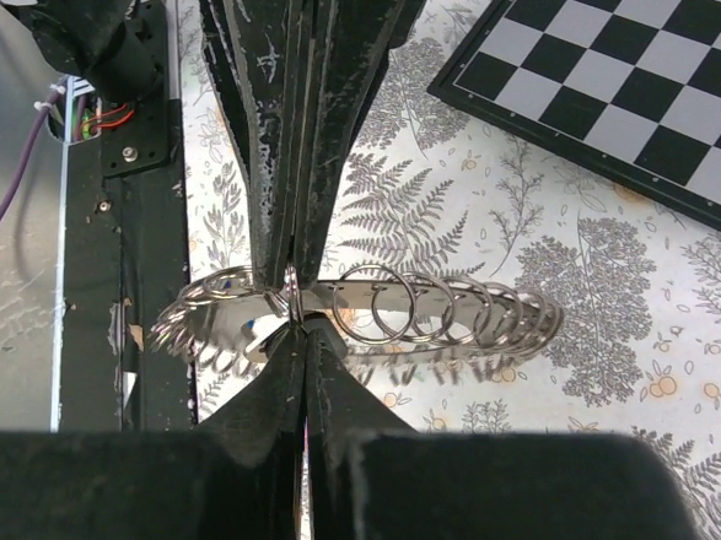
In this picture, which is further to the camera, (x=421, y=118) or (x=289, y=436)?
(x=421, y=118)

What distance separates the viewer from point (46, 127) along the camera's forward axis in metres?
0.517

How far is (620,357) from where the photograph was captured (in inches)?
14.38

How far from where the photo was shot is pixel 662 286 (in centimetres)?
37.5

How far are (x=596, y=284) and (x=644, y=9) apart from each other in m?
0.215

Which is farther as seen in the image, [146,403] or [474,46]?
[474,46]

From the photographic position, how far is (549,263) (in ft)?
1.287

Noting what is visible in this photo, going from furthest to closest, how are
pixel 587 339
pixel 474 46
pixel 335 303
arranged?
pixel 474 46 → pixel 587 339 → pixel 335 303

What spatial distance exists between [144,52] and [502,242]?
0.362 m

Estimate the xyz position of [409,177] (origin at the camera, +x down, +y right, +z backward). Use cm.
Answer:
(-7.4, 3.8, -43.2)

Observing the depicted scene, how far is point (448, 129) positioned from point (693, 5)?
0.630 feet

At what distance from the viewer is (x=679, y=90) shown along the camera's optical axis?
394 mm

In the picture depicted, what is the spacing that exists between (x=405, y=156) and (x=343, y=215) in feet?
0.230

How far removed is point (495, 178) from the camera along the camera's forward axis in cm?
41.9

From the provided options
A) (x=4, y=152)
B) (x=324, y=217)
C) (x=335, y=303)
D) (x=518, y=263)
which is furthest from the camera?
(x=4, y=152)

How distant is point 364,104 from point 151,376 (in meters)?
0.363

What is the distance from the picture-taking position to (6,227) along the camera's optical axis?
1.595ft

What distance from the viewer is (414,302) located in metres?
0.147

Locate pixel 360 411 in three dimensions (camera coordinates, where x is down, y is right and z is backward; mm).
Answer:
(23, 0, -87)

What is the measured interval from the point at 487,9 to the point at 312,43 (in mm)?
394

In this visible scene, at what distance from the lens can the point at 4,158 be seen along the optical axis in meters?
0.514

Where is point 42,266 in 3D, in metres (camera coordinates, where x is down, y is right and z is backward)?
(-0.003, -0.294, -0.464)

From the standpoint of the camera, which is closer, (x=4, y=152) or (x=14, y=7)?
(x=14, y=7)
